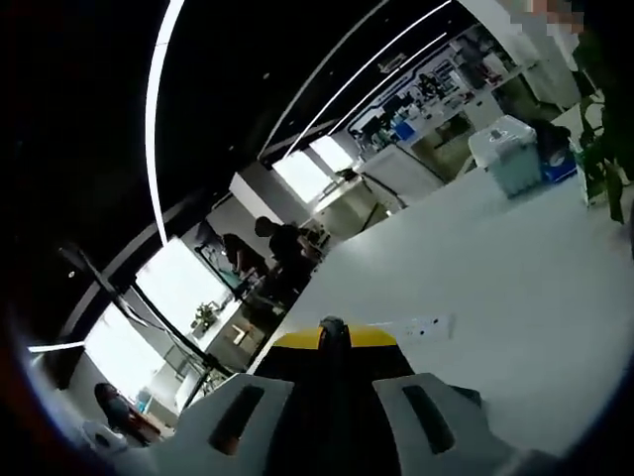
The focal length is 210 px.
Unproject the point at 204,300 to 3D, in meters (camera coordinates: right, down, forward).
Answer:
(-2.563, 1.432, 3.603)

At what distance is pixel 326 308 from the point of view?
0.69 m

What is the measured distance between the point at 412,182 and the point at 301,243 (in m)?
1.59

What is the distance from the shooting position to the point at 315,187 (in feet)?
17.17

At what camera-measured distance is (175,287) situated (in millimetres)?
3325

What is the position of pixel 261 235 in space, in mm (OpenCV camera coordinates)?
(-834, 49, 2490)

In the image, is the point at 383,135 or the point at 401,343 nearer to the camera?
the point at 401,343

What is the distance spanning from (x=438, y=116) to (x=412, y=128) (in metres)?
0.45

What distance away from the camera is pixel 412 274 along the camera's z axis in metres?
0.50

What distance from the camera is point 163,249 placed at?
3.43 metres

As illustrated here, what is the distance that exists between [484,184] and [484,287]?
1.246ft

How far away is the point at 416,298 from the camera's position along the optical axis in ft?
1.37

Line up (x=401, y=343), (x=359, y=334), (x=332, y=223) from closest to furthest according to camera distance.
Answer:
(x=359, y=334), (x=401, y=343), (x=332, y=223)

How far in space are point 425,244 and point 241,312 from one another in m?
2.10

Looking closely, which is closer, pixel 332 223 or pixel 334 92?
pixel 332 223

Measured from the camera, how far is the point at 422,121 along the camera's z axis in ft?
7.78

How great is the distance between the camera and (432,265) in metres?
0.46

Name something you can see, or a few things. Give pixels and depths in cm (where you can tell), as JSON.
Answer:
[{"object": "leafy plant", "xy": [606, 149]}, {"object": "small white strip", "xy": [421, 326], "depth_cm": 34.5}, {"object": "white table", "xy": [475, 288], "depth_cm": 30.8}, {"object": "pale green lidded box", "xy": [507, 154]}]
